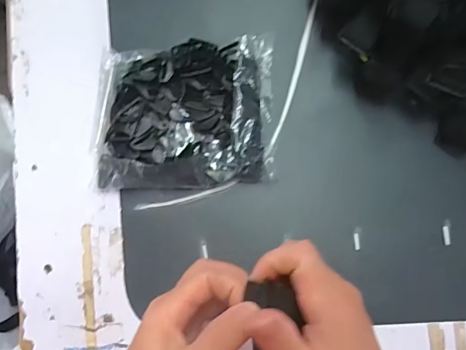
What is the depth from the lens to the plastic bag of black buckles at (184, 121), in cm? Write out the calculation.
Edge pixels: (101, 112), (270, 112)
Actual size across the line of sight ~ 16.3 cm
Apparent size = 270 - 101 = 169 px
Focal length ~ 420 px
Depth = focal length * actual size / apparent size = 420 * 16.3 / 169 = 40.5 cm
